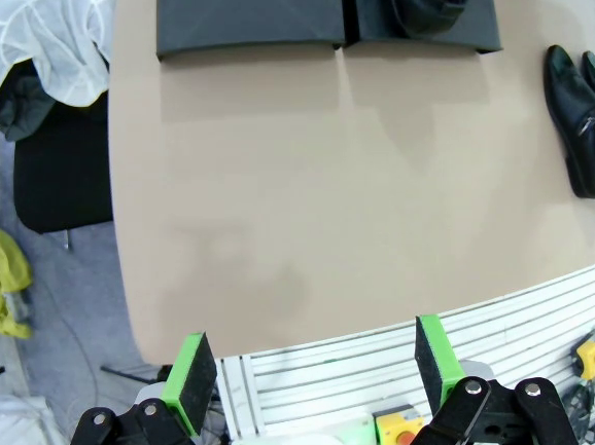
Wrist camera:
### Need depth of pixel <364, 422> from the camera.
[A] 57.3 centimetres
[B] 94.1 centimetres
A

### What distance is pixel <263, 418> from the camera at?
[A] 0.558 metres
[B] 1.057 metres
A

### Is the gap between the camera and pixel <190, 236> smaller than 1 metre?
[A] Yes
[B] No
A

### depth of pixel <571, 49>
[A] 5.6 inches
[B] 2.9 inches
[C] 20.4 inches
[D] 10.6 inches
C

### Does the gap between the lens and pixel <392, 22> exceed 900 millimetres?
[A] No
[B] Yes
A

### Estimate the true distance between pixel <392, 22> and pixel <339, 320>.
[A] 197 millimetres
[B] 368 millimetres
B

